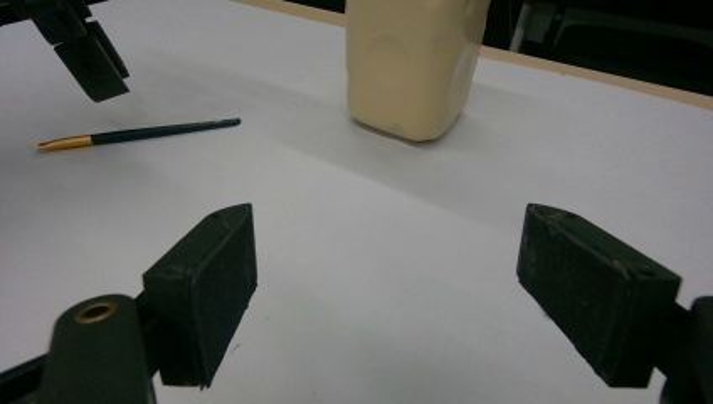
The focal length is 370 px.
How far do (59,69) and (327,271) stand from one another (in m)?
0.371

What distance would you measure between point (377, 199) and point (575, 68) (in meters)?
0.363

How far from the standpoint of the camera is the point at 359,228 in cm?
22.0

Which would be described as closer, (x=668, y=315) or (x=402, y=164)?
(x=668, y=315)

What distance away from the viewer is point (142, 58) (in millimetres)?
390

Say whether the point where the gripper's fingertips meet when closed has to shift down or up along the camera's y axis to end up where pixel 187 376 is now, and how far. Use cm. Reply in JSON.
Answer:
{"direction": "down", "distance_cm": 2.6}

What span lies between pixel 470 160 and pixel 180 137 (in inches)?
8.77

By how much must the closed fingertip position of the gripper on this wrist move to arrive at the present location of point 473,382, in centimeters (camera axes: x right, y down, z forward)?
(4.2, 7.2, 4.4)

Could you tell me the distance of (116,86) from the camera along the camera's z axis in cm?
24.5

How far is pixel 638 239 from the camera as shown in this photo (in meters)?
0.217

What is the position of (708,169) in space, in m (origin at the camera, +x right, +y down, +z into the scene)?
(0.259, -0.024, 0.267)

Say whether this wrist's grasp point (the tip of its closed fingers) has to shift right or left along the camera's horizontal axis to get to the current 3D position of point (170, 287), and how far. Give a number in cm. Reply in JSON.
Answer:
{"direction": "left", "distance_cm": 4.1}

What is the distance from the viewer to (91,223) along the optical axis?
21.9 centimetres

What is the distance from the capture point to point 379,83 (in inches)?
10.14

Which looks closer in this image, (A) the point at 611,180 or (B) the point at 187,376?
(B) the point at 187,376

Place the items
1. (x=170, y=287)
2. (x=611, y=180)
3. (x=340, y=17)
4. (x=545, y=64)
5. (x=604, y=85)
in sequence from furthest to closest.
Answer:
(x=340, y=17)
(x=545, y=64)
(x=604, y=85)
(x=611, y=180)
(x=170, y=287)

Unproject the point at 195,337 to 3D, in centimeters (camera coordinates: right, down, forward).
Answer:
(-2.8, 2.4, 6.5)

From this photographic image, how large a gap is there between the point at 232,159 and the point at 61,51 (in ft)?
0.389

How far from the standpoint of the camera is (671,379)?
62 mm

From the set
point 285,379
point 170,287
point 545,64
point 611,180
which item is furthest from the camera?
point 545,64

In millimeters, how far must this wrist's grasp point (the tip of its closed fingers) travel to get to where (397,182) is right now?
141

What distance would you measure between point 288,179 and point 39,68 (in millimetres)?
320

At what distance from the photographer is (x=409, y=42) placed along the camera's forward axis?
0.227m

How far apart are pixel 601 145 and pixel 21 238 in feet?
1.308

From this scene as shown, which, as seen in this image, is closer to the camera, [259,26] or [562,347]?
[562,347]

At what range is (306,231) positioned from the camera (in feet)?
0.713

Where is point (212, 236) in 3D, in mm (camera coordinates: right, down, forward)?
(-30, 7, 77)
